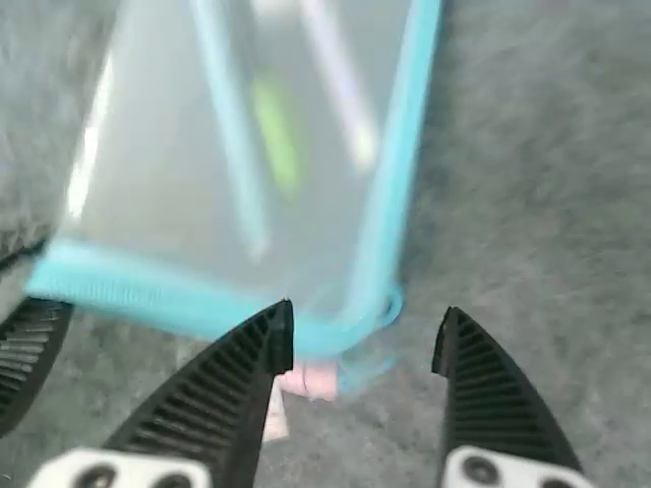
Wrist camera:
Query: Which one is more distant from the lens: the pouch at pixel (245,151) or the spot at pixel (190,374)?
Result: The pouch at pixel (245,151)
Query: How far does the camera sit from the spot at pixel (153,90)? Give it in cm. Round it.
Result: Roughly 24cm
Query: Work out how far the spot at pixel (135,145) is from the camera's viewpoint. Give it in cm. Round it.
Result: Roughly 24cm
